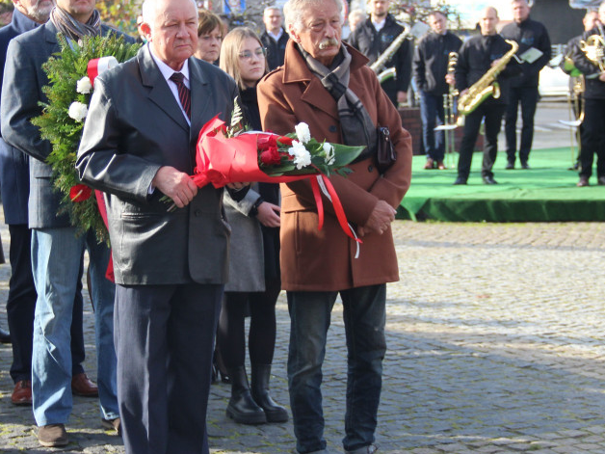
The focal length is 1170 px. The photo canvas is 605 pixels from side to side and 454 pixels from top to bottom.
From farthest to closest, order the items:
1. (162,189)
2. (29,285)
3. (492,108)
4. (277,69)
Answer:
(492,108), (29,285), (277,69), (162,189)

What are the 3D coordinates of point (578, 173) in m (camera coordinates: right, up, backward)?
(3.61, 0.70, -15.59)

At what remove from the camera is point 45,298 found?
5620mm

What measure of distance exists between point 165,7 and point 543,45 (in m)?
12.1

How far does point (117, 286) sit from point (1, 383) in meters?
2.33

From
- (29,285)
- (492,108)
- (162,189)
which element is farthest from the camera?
(492,108)

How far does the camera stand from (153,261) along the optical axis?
4647mm

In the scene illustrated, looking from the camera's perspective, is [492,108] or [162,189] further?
[492,108]

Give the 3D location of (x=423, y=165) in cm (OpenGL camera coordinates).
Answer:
(179, 92, -1752)

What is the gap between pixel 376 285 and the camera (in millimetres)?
5171

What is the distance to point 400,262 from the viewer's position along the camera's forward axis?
36.1 ft

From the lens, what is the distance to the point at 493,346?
25.4 ft

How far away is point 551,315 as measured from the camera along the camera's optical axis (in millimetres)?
8626

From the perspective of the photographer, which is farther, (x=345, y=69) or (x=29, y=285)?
(x=29, y=285)

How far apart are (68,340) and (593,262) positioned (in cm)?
629

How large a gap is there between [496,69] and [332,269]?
34.5 ft

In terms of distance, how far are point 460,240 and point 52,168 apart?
7.42 meters

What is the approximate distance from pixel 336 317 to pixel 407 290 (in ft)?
3.19

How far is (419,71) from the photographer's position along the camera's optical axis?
16.9 m

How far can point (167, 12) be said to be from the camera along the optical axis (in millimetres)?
4622

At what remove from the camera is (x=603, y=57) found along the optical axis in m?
14.4

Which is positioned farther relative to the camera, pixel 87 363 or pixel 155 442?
pixel 87 363

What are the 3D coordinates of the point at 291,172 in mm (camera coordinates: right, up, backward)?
(-42, 209, -4464)
